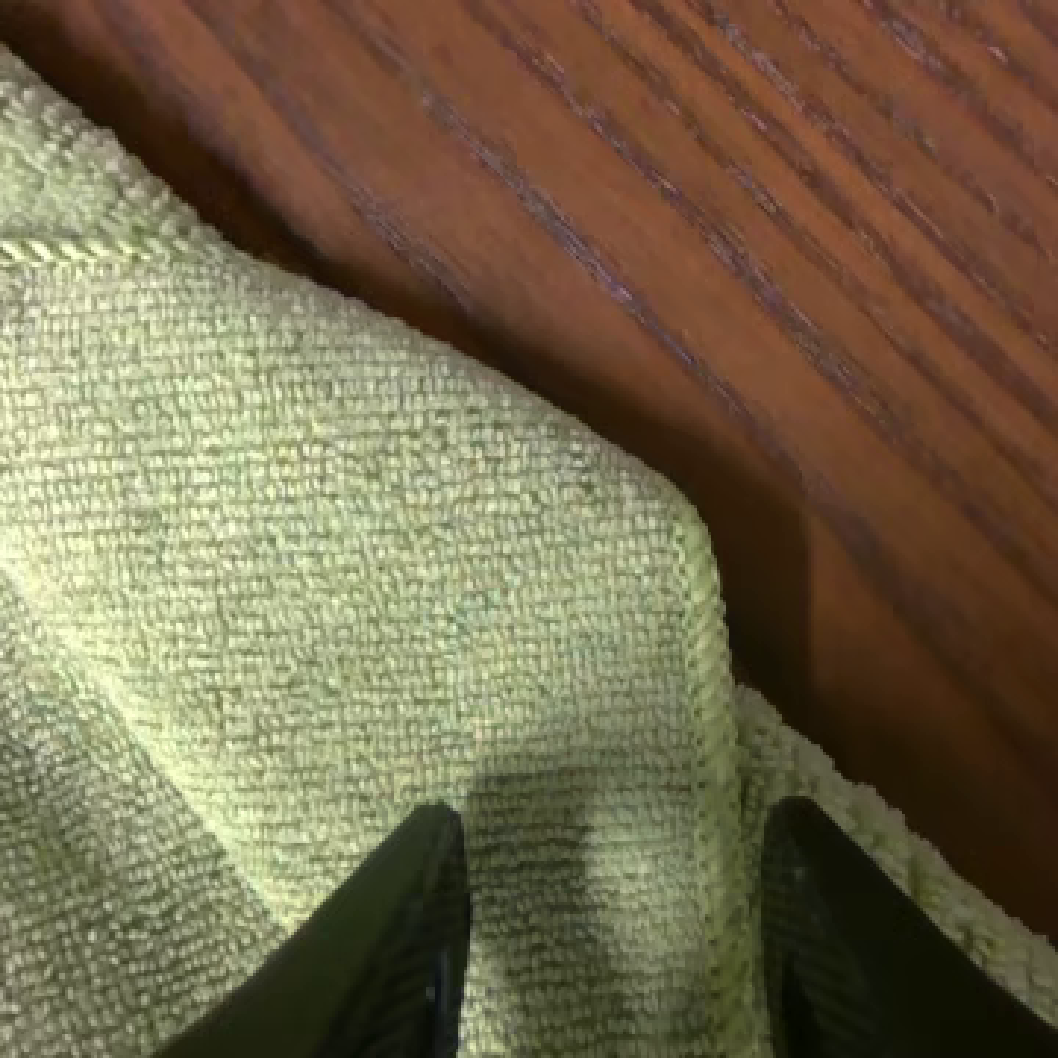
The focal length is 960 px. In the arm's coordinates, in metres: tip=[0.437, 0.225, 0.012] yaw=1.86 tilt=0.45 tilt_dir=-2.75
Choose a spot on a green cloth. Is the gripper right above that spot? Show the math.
Green cloth: pixel (171, 583)
Where the gripper would land: (600, 875)
Error right in the picture ≈ -0.043 m
Error up in the picture ≈ 0.028 m
Picture right, in the arm's axes = (cos(yaw), sin(yaw)) = (cos(1.86), sin(1.86)) = (-0.285, 0.958)
Picture up, in the arm's axes = (-sin(yaw), cos(yaw)) = (-0.958, -0.285)
Move = error right × picture right + error up × picture up = -0.043 × (-0.285, 0.958) + 0.028 × (-0.958, -0.285) = (-0.015, -0.049) m
Target = tip + move = (0.437, 0.225) + (-0.015, -0.049) = (0.422, 0.176) m
Distance to move = √((-0.015)² + (-0.049)²) = 0.051 m
Lined up (within 0.02 m)? 0.051 ≥ 0.02, so no
